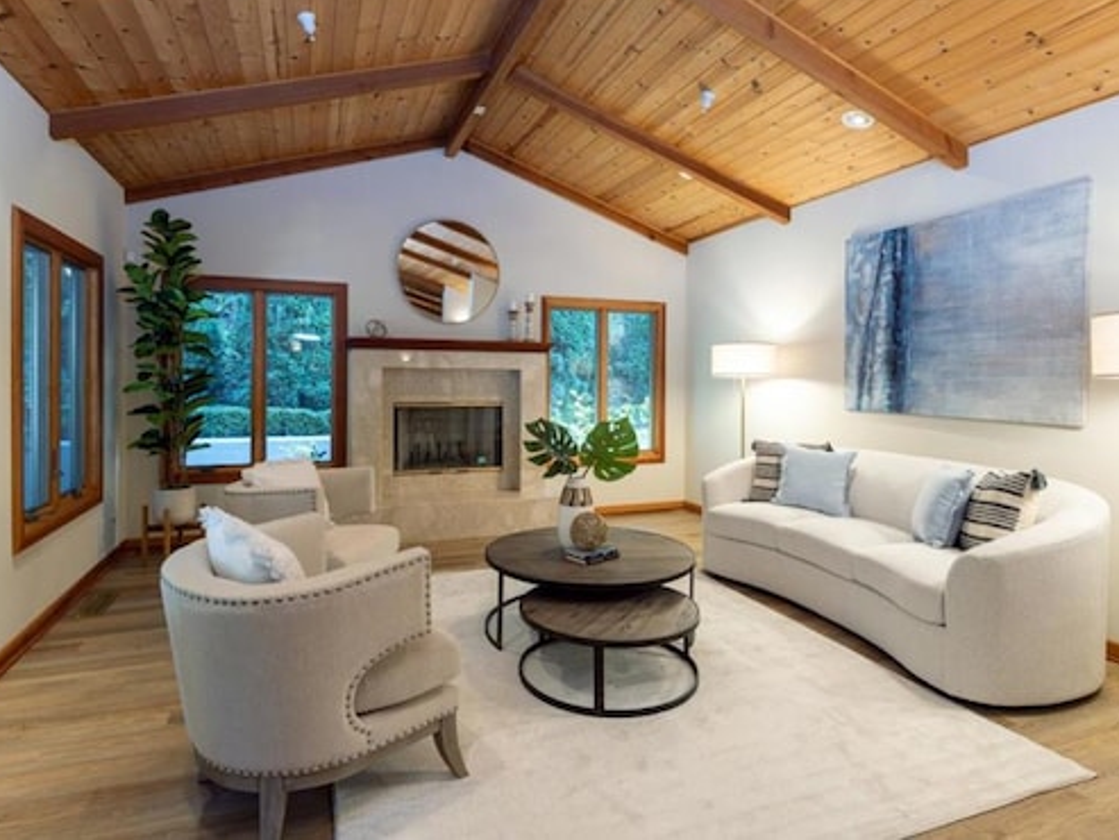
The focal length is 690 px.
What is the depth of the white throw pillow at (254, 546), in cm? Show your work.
Edge pixels: (198, 520), (304, 574)
Actual size: about 35.2 cm
Size in the image = sqrt((304 - 198)^2 + (574 - 520)^2) = 119 px
Depth = focal length * actual size / size in the image = 690 * 35.2 / 119 = 204.1 cm
